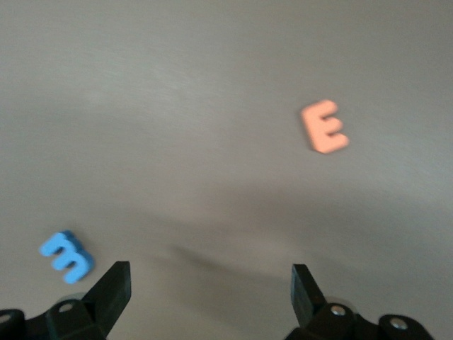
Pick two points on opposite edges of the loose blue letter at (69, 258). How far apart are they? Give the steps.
Actual size ≈ 3.9 cm
Edge pixels: (51, 237), (85, 276)
Apparent size = √((85 - 51)² + (276 - 237)²) = 52 px
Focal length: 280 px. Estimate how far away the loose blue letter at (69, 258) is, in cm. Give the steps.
Distance from the camera = focal length · actual size / apparent size = 280 · 3.9 / 52 = 21.0 cm
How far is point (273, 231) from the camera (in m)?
0.199
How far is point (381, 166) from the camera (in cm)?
18.9
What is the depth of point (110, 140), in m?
0.201
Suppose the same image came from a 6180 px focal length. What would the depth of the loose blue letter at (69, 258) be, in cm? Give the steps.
Distance from the camera = focal length · actual size / apparent size = 6180 · 3.9 / 52 = 463.5 cm
